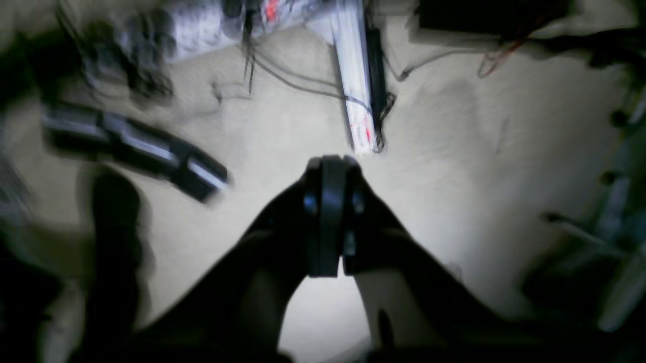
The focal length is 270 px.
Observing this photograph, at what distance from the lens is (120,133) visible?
63.2 cm

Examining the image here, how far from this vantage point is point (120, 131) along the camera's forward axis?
631 mm

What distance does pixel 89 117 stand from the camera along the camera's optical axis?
0.609 metres

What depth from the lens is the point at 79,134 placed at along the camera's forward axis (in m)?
0.613

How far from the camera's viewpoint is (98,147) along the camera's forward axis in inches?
25.13

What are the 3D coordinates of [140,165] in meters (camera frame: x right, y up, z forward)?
(-0.465, 0.046, 0.675)

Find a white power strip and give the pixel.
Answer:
[354,81]

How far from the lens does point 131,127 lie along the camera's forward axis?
0.643 metres

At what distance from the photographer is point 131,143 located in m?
0.645

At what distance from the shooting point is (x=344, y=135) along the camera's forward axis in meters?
0.834

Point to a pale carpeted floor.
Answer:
(469, 152)
